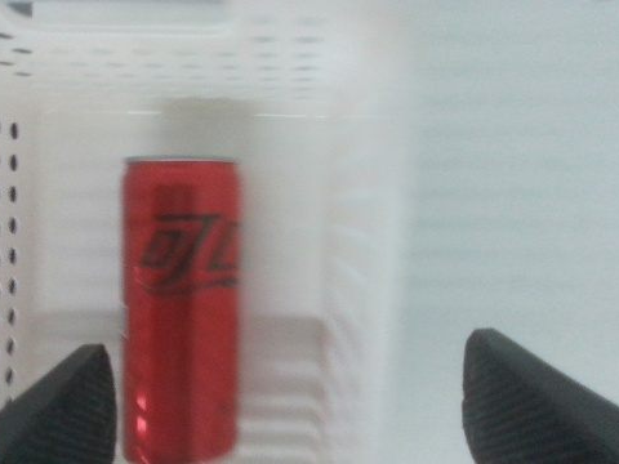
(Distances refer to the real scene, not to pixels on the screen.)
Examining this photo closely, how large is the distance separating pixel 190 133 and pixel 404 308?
5.75 inches

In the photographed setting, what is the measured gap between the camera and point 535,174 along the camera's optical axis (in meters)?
0.32

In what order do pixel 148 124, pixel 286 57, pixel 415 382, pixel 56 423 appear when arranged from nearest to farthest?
1. pixel 56 423
2. pixel 286 57
3. pixel 148 124
4. pixel 415 382

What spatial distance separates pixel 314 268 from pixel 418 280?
5.8 cm

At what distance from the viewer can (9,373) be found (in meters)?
0.27

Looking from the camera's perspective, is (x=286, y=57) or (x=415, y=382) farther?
(x=415, y=382)

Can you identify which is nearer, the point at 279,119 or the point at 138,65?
the point at 138,65

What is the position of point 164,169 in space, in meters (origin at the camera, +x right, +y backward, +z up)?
(-0.059, -0.236, 0.026)

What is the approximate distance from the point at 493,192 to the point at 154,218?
0.601 ft

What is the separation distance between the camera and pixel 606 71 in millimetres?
319

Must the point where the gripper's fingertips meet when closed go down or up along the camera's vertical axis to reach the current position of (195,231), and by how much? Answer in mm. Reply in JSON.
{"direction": "up", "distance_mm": 31}

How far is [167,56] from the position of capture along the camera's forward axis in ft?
0.74

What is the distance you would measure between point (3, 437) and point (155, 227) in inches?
6.27

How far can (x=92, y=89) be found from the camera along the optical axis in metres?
0.27

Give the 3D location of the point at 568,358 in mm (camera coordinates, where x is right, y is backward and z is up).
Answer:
(136, -318, -67)

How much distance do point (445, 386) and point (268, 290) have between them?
10.8 cm

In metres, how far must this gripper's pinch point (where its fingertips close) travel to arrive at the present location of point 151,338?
0.13

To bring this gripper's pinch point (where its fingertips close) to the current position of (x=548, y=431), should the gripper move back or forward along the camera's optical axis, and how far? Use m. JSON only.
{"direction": "back", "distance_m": 0.030}

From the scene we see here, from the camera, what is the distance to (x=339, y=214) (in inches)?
12.19

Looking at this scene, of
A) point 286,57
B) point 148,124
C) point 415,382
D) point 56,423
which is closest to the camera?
point 56,423

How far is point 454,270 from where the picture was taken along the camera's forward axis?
32.0cm

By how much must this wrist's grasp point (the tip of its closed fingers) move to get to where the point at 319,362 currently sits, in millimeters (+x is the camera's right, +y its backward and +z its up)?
(8, -185, -37)

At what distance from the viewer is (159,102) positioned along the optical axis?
283mm

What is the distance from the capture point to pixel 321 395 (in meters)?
0.30

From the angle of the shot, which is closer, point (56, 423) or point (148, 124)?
point (56, 423)

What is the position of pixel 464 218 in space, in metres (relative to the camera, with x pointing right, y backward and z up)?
(0.083, -0.320, 0.007)

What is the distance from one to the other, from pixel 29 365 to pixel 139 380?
87mm
